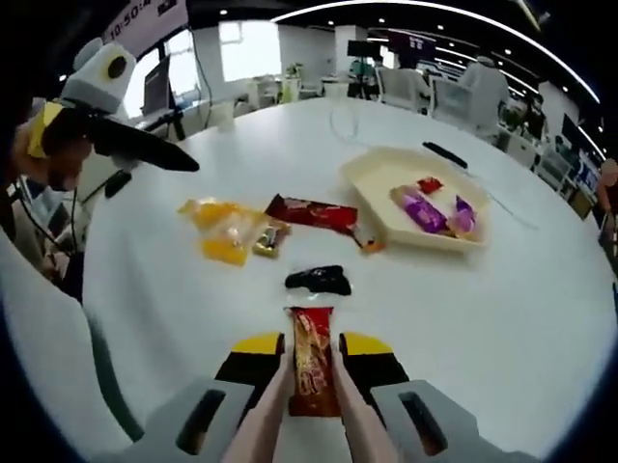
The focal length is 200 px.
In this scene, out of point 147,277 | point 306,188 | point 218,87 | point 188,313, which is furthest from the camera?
point 218,87

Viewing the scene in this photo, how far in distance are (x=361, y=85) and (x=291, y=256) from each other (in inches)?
160.21

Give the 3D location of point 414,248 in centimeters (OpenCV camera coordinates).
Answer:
(10.4, 0.9, 19.0)

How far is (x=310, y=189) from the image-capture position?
10.35 inches

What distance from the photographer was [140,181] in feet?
1.13

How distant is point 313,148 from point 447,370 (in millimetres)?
387

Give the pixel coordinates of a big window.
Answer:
(249, 50)

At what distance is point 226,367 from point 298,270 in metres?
0.12

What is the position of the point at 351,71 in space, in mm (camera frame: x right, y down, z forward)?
(769, -3268, 2937)

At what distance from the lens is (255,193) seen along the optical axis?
10.34 inches

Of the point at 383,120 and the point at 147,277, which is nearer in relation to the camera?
the point at 147,277

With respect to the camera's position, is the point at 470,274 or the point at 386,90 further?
the point at 386,90

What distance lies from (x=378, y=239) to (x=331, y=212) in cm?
5.6

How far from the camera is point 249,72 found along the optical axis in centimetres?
336.4

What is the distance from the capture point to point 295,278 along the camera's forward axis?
6.47 inches

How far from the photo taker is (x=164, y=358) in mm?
116

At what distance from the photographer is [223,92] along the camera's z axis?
3.31 m

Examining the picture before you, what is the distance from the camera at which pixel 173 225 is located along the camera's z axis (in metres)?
0.23
